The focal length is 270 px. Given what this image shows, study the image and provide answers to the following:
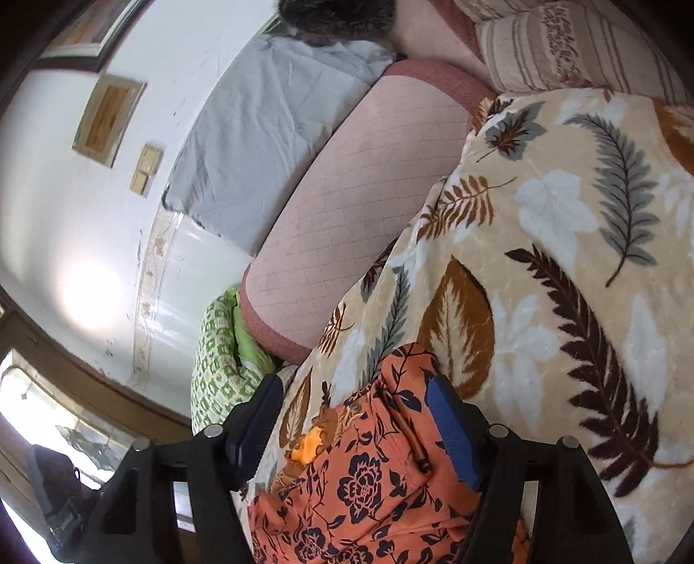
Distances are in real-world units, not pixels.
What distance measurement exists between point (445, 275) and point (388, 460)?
8.52 inches

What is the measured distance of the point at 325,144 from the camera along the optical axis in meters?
0.517

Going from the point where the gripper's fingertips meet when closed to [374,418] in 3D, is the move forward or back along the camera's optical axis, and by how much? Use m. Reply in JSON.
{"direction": "forward", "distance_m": 0.121}

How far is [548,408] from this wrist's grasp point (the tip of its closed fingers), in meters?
0.141

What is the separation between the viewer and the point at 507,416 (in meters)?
0.169

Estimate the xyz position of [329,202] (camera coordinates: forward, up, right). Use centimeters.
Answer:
(49.1, 19.9, -4.3)

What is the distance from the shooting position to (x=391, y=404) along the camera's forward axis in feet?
0.777

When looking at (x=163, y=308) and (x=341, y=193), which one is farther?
(x=163, y=308)

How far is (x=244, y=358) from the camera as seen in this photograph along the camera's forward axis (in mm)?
627

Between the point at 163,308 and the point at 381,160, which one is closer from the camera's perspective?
the point at 381,160

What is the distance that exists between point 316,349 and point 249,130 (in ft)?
1.769

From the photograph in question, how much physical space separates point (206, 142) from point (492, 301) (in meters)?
0.713

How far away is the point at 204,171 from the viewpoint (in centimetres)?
54.9

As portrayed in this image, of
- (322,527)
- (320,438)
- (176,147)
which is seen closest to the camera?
(322,527)

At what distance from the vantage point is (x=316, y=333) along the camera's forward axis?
595mm

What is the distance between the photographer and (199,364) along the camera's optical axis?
68.2 cm

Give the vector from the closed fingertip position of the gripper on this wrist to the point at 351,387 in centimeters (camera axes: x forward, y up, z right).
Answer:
(24.6, -8.3, 0.0)

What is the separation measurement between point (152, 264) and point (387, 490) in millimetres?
995

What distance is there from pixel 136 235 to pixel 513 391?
1084 mm

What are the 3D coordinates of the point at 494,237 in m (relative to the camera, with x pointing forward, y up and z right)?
(0.255, 0.073, 0.156)

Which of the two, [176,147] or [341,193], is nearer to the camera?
[341,193]

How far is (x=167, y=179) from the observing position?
628mm

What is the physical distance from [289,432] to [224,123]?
0.727 metres

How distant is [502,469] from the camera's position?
0.055 metres

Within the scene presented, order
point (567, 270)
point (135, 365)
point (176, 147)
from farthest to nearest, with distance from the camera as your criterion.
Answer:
point (135, 365) > point (176, 147) > point (567, 270)

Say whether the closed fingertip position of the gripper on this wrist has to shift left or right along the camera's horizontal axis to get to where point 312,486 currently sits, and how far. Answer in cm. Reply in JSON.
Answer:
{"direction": "left", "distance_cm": 5.1}

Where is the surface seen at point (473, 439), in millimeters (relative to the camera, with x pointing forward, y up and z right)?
(71, -42, 39)
